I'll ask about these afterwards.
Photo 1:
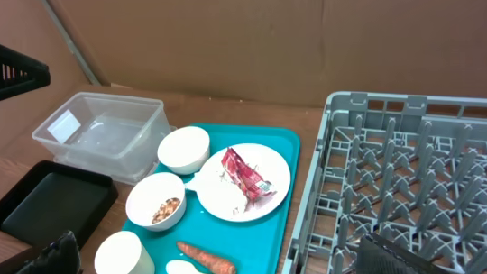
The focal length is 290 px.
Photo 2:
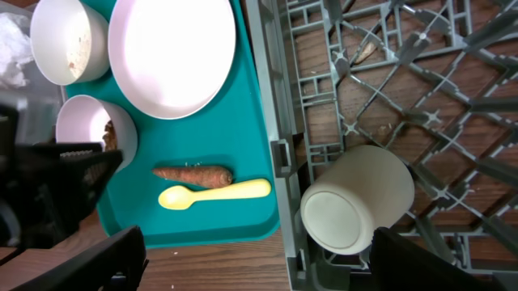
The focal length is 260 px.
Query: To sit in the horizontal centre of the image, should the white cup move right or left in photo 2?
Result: left
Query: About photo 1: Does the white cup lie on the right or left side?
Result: left
